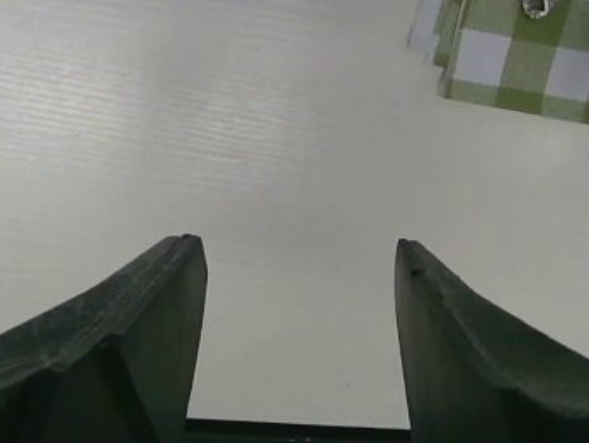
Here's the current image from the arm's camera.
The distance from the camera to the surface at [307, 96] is 12.4 inches.
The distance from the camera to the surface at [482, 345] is 3.4 inches.
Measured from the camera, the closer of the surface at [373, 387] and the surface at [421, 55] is the surface at [421, 55].
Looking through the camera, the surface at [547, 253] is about 14.5 inches away.
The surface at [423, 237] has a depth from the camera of 14.0 inches.
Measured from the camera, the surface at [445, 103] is 12.7 inches away.
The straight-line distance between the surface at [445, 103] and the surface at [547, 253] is 4.4 inches.
